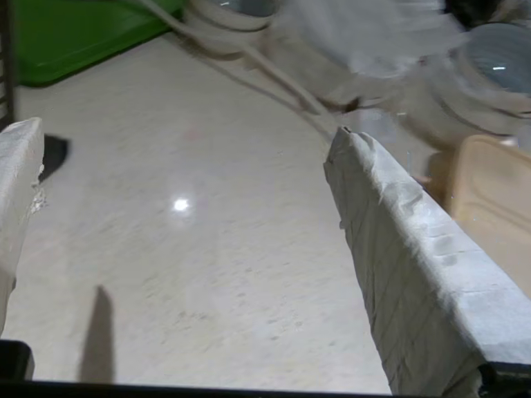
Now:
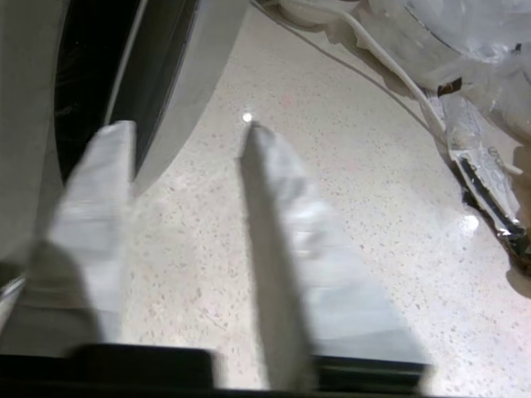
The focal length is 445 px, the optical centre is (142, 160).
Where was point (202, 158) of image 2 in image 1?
[97, 201]
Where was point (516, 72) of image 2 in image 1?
[421, 83]
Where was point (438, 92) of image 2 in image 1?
[345, 109]
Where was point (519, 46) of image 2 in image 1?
[424, 58]
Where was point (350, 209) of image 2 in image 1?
[242, 235]
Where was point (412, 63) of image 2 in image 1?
[317, 84]
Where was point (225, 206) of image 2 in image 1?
[113, 245]
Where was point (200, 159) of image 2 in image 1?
[94, 202]
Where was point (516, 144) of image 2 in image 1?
[432, 151]
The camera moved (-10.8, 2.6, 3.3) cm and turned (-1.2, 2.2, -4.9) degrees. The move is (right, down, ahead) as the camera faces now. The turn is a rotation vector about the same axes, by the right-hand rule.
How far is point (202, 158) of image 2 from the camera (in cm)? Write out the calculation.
Same point in image 1: (97, 201)
Lens distortion: small
Corrected for the turn = (97, 201) rotated by (1.2, -2.2, 4.9) degrees = (77, 187)
Parallax in x = 77 - 202 = -125 px
Pixels from centre = 77 - 142 = -65 px
Depth = (focal length * move right - pixels from centre * move ahead) / parallax = (445 * (-10.8) - (-65) * 3.3) / (-125) = (-4806 - (-214.5)) / (-125) = -4591.5 / (-125) = 36.7 cm
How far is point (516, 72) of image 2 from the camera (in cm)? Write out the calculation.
Same point in image 1: (421, 83)
Lens distortion: too large to triangulate
Estimated depth ~ 49.0 cm
